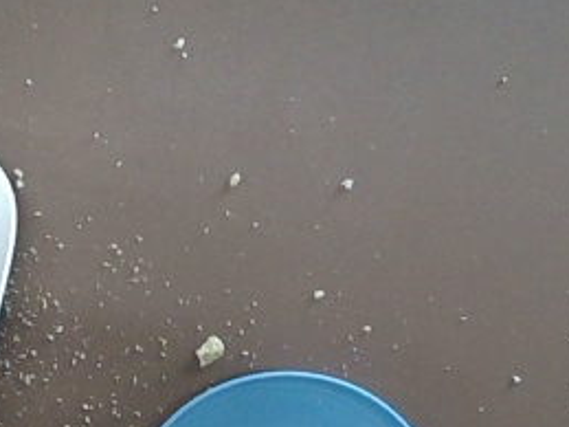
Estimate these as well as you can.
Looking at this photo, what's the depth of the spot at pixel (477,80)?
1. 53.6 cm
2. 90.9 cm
1
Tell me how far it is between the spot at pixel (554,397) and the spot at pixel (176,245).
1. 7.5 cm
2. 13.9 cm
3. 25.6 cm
3
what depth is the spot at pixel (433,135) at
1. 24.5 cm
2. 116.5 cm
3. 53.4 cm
3
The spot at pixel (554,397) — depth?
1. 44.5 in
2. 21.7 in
2
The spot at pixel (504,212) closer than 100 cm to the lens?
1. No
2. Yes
2
